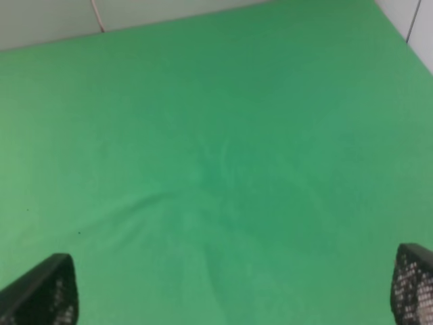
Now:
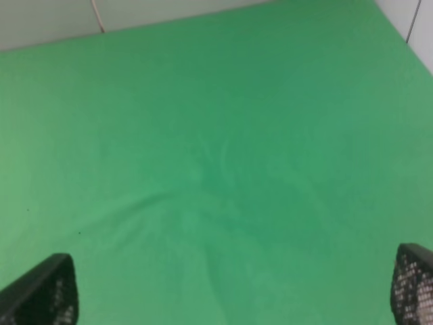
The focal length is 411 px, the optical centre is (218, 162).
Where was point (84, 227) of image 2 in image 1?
[83, 227]
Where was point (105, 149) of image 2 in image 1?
[105, 149]
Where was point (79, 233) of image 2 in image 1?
[79, 233]
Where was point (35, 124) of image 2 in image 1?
[35, 124]
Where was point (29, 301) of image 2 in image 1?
on the gripper
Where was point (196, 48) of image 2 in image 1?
[196, 47]
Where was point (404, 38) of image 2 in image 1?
[404, 38]
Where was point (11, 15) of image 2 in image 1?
[10, 15]
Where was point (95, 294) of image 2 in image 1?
[94, 295]
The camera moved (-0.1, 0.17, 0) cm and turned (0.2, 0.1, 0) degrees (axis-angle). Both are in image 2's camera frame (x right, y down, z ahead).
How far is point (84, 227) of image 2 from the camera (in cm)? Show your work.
Same point in image 1: (83, 227)
Lens distortion: small
With the camera's turn undone = (83, 227) rotated by (-0.2, -0.1, 0) degrees = (82, 229)
Disparity in x = 82 - 84 = -2 px, too small to triangulate
Estimated depth ~ 42.5 cm
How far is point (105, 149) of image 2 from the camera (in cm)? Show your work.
Same point in image 1: (105, 149)
Lens distortion: small
With the camera's turn undone = (105, 149) rotated by (-0.2, -0.1, 0) degrees = (104, 150)
Disparity in x = 104 - 105 = -1 px, too small to triangulate
Estimated depth ~ 49.0 cm
